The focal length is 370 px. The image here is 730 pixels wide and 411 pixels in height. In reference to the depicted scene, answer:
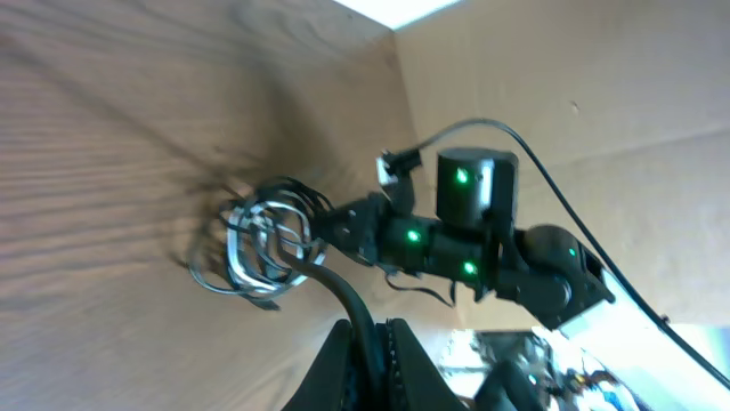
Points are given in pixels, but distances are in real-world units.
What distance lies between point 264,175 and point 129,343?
0.776 feet

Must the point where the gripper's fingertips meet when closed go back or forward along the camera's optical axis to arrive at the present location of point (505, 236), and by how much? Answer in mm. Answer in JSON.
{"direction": "forward", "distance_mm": 207}

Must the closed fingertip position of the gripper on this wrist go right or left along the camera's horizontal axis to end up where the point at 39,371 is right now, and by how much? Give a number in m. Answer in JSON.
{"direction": "left", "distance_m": 0.223}

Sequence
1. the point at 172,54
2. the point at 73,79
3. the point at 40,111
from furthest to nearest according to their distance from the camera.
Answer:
1. the point at 172,54
2. the point at 73,79
3. the point at 40,111

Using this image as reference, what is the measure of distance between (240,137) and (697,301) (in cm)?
94.7

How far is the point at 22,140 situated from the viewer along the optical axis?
26.3 cm

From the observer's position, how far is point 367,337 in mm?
86

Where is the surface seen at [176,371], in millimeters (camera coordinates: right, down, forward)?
(-173, 149, 332)

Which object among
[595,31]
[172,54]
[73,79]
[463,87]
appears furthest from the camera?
[463,87]

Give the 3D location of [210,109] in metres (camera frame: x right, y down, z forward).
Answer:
(-0.175, -0.109, 0.413)

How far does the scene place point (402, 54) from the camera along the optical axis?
935 mm

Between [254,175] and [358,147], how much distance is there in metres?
0.281

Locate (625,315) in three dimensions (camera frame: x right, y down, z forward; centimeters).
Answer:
(19.5, 8.2, 27.6)

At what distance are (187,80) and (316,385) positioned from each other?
1.352 ft

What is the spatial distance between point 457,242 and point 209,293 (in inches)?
9.90

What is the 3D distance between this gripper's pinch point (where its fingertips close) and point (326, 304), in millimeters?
459

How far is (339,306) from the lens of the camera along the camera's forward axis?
563mm

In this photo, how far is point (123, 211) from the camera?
1.034ft

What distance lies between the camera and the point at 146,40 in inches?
14.13

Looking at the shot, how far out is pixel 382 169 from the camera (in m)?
0.407

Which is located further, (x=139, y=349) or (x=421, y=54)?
(x=421, y=54)

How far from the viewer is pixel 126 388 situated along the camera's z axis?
29.4 centimetres

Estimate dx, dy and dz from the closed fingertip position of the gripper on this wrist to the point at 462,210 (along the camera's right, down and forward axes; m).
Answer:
(0.079, -0.030, 0.208)

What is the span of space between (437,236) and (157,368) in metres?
0.270

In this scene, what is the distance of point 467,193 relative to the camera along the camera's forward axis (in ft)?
0.974

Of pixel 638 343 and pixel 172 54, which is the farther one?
pixel 172 54

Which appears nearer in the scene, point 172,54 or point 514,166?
point 514,166
